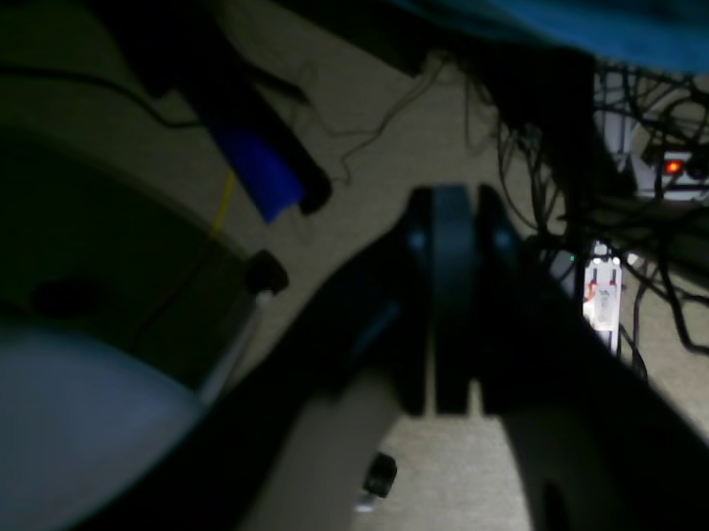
Need to know how much deeper pixel <38, 226> is than pixel <494, 21>. Measure in cm. Reply in plain English.
My estimate is 99 cm.

What's the depth of pixel <643, 327> in this frame in cm? Reply in plain English.
Its depth is about 86 cm.

How far away from the viewer does pixel <137, 282> sit in cm? Reply in plain English.
111 cm.

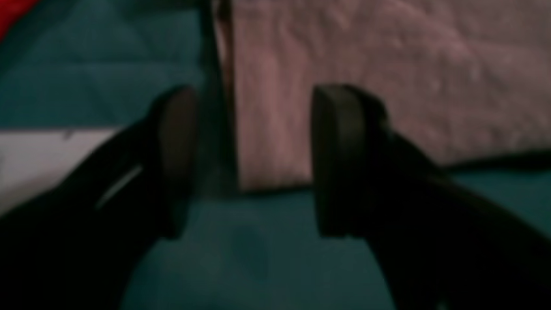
What's the depth of pixel <195, 252> in this frame in cm? Reply in plain English.
Its depth is about 17 cm.

How far away from the viewer does pixel <143, 288> sit in cm? Reply in plain English.
16 cm.

